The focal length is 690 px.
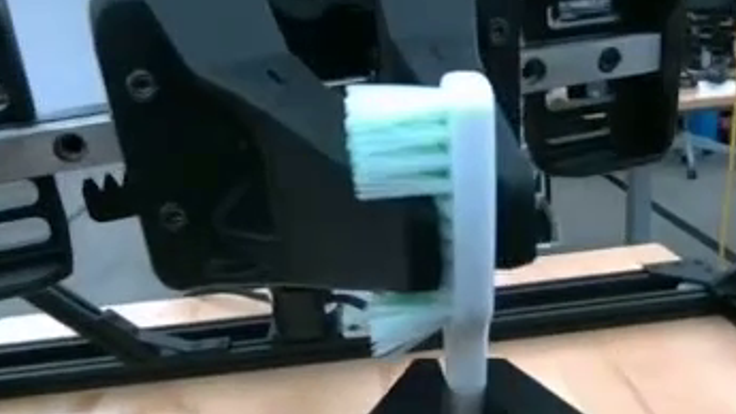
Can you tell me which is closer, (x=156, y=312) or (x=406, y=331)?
(x=406, y=331)

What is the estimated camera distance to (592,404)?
0.477 m

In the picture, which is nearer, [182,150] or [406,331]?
[406,331]

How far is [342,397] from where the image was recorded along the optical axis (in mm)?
528

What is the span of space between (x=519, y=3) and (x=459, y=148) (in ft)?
0.244

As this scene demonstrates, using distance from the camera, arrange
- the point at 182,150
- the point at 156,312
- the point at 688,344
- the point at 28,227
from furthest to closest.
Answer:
the point at 156,312
the point at 688,344
the point at 28,227
the point at 182,150

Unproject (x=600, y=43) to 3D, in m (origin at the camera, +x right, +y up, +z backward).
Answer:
(0.057, 0.040, -0.169)

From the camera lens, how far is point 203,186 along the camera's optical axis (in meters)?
0.135

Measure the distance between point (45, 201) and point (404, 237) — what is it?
10.2 cm

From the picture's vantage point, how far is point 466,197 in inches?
3.26

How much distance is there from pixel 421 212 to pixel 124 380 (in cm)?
56.5

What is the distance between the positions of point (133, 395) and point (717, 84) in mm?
2151

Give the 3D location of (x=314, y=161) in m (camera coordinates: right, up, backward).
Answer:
(-0.007, 0.006, -0.098)

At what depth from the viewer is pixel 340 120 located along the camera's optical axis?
4.26 inches

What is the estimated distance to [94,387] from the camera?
588 millimetres

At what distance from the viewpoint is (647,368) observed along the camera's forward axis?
0.513m

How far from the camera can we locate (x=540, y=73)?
17.0 cm

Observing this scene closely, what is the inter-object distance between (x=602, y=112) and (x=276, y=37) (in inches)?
3.86

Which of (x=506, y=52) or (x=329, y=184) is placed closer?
(x=329, y=184)

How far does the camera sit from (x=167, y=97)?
0.129m

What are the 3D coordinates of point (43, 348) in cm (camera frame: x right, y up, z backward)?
(-29.9, -13.1, -62.9)

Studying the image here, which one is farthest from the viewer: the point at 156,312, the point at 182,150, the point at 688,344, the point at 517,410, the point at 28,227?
the point at 156,312

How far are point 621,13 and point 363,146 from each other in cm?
11.6
